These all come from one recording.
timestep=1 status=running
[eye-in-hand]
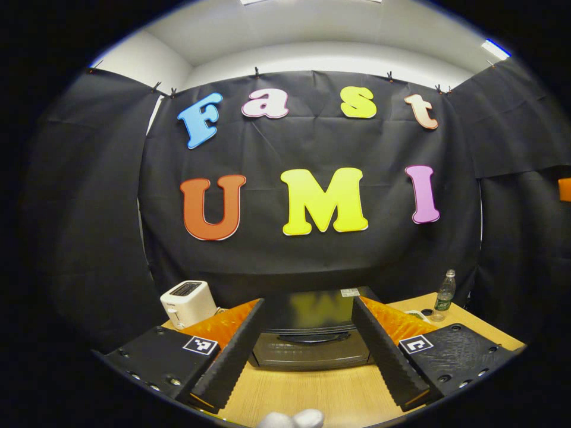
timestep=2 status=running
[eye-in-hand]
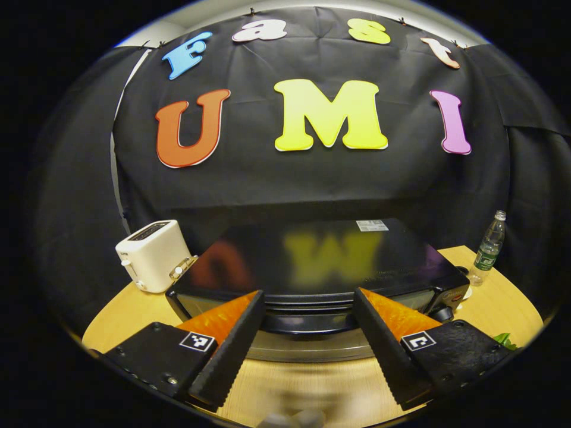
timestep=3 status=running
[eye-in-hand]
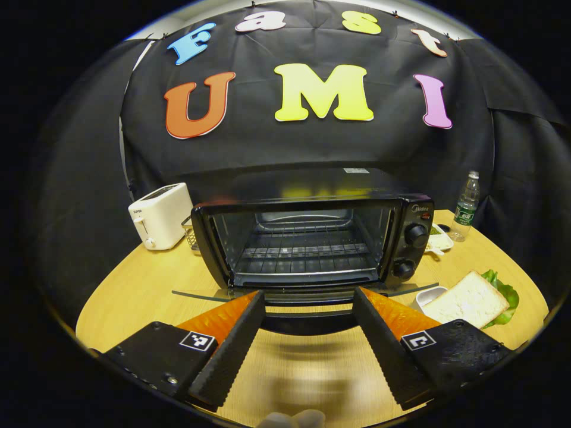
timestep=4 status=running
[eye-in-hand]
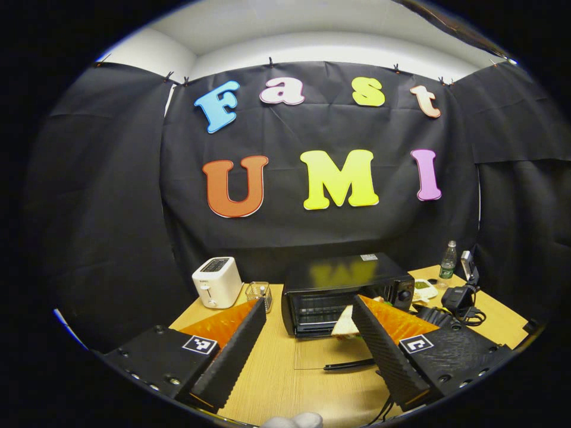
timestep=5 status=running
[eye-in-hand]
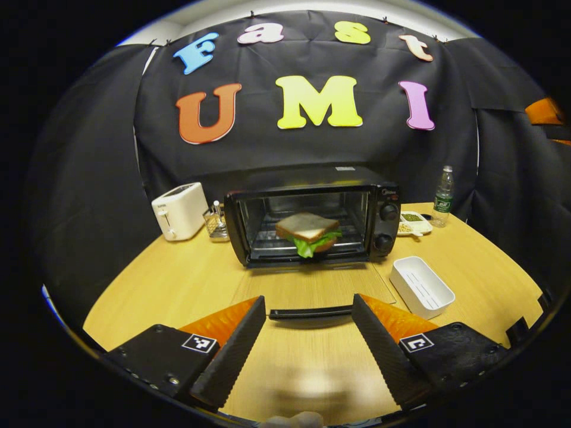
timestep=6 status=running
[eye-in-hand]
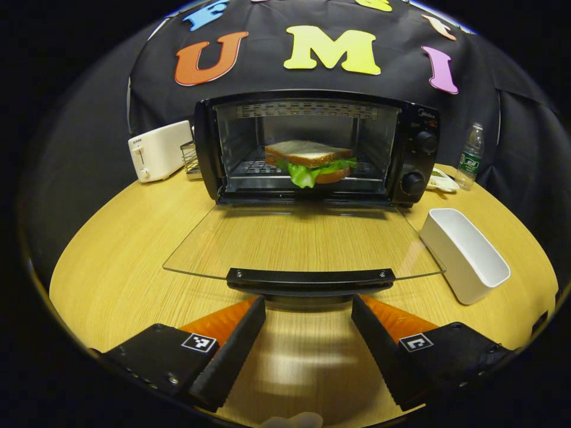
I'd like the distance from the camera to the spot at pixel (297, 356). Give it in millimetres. About 115 mm
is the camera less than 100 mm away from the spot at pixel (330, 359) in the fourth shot No
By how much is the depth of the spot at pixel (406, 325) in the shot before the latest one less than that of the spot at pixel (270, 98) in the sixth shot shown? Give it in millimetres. 116 mm
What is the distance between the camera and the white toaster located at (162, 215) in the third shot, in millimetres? About 426 mm
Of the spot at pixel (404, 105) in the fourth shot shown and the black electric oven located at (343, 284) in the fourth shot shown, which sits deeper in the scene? The spot at pixel (404, 105) in the fourth shot shown
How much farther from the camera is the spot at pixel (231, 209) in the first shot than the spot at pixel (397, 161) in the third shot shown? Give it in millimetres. 177 mm
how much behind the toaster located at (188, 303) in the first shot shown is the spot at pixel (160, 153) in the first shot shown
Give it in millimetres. About 301 mm
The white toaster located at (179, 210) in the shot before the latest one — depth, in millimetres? About 519 mm
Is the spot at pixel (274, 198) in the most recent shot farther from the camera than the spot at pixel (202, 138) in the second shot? No
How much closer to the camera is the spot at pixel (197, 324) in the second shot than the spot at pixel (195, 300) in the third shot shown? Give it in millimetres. 217 mm
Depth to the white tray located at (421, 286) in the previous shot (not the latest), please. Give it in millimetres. About 269 mm
